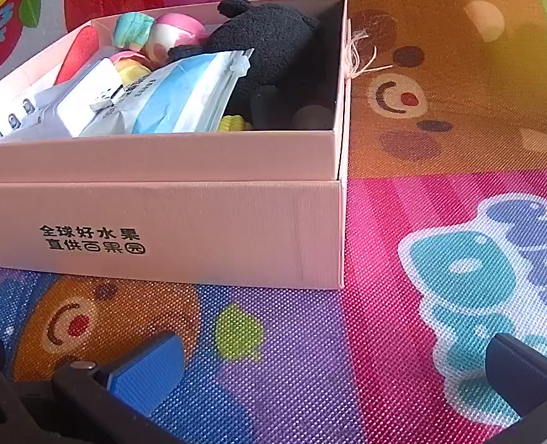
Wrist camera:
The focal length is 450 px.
Query: What's the camera depth reading for pixel <306, 189>?
a: 9 cm
b: 5 cm
c: 15 cm
Result: c
Query: Quick sanity check: pixel <227, 123> more than 10 cm out from the camera?
a: No
b: Yes
Result: b
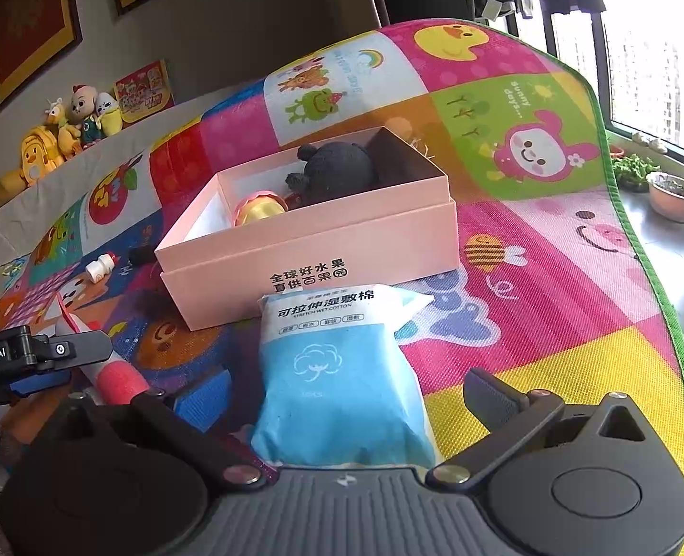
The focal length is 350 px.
Query: What's the camera depth reading for pixel <525, 227>?
a: 27 cm
b: 15 cm
Result: a
Query: Quick sanity check: pixel <285, 244> more than 10 cm out from the camera?
a: Yes
b: No
Result: a
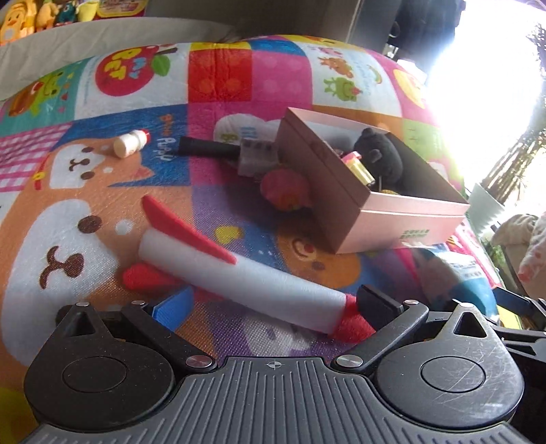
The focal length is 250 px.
Query: What's the camera depth reading for pixel <389, 28>?
a: 76 cm
b: 50 cm
c: 33 cm
d: 22 cm
Result: a
Query: Quick sanity check: pixel <315, 227> more than 9.8 cm out from the camera?
a: Yes
b: No
Result: a
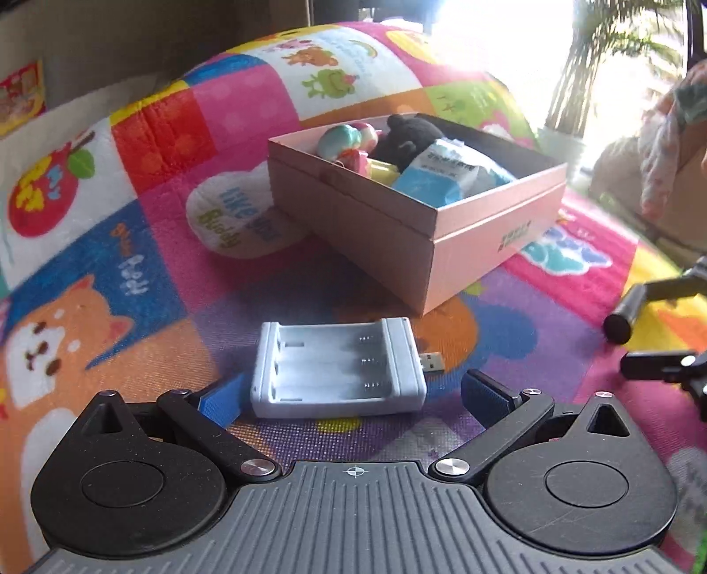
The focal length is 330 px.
Query: What's the camera depth reading for pixel <205, 418>?
a: 15 cm
b: 54 cm
c: 8 cm
d: 28 cm
Result: c
Query: Quick sanity check: pixel <400, 414> more than 30 cm out from the camera?
a: Yes
b: No
Result: b
